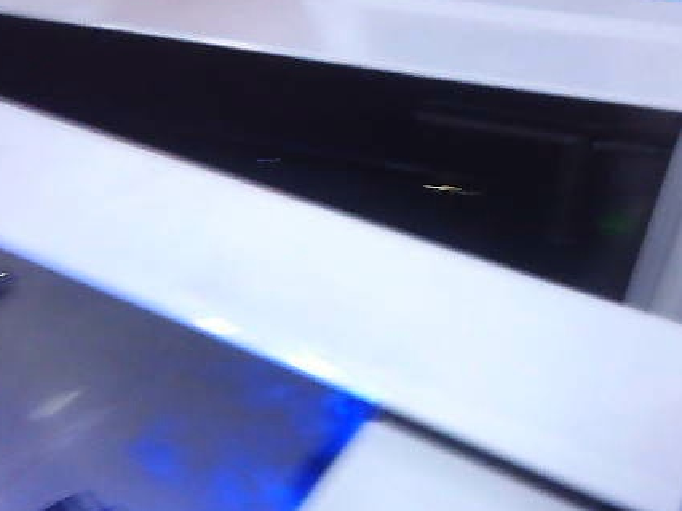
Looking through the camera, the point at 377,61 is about 18.0 centimeters away.
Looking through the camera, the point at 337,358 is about 10.8 centimeters away.
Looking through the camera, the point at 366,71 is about 17.8 centimeters away.
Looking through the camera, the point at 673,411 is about 9.9 centimeters away.
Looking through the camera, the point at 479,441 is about 9.7 centimeters away.
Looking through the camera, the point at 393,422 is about 10.3 centimeters away.
